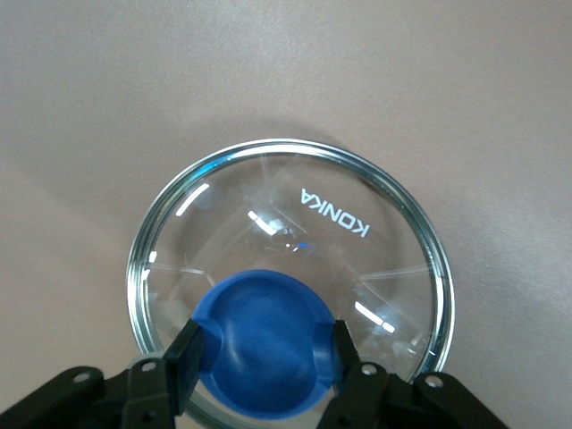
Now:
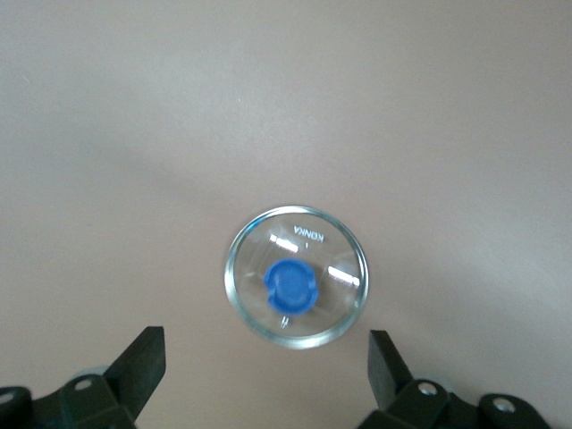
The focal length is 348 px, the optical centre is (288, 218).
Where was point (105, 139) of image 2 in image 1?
out of view
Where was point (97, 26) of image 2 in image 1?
out of view
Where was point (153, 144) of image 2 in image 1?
out of view
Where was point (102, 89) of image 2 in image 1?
out of view
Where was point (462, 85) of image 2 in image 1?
out of view
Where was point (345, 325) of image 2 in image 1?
hidden
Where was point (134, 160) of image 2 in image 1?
out of view
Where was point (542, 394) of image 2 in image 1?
out of view
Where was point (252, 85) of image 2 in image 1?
out of view
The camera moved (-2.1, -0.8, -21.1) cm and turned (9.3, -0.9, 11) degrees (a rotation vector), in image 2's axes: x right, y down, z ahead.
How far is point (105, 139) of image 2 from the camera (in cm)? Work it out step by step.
Same point in image 1: out of view, so can't triangulate
Depth ~ 44.0 cm
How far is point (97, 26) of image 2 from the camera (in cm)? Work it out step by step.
Same point in image 1: out of view, so can't triangulate
Depth ~ 42.8 cm
